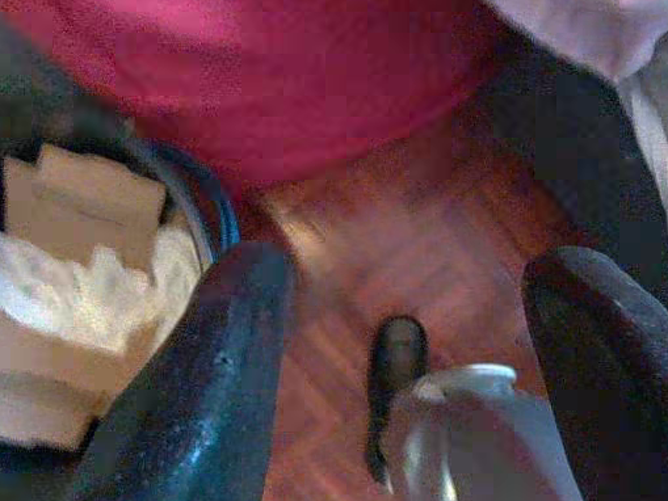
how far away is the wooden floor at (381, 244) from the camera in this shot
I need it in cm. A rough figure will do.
65 cm
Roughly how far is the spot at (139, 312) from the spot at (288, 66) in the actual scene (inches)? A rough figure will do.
10 in
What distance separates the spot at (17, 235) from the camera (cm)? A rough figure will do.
48 cm
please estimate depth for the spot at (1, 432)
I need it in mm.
468 mm
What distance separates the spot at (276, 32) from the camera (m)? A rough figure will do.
0.35 m
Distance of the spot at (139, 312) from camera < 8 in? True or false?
False
